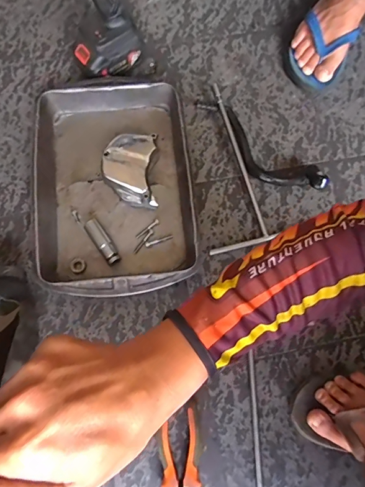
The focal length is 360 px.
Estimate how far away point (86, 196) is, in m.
0.569
